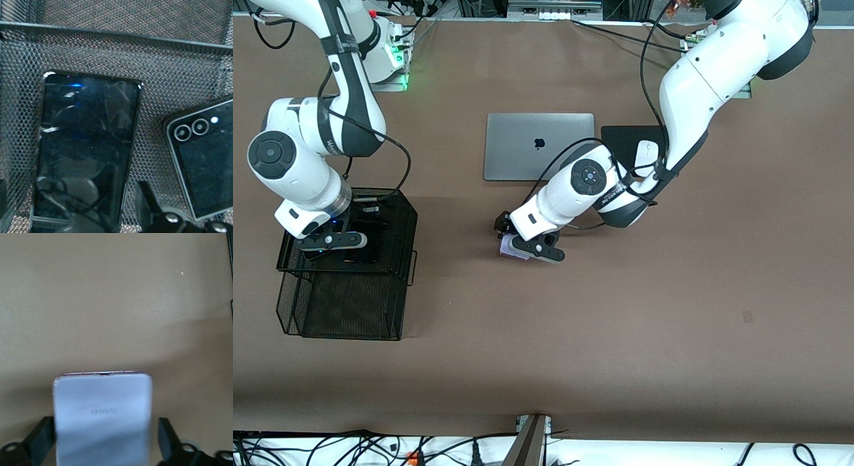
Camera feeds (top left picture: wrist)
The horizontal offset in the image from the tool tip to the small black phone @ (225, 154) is 0.111 m to the right.
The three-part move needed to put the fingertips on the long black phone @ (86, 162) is 0.010 m to the right, 0.018 m up and 0.001 m forward.
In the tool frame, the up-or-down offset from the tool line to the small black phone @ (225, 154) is 0.025 m up.
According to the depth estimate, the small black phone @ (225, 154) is 0.158 m from the camera.
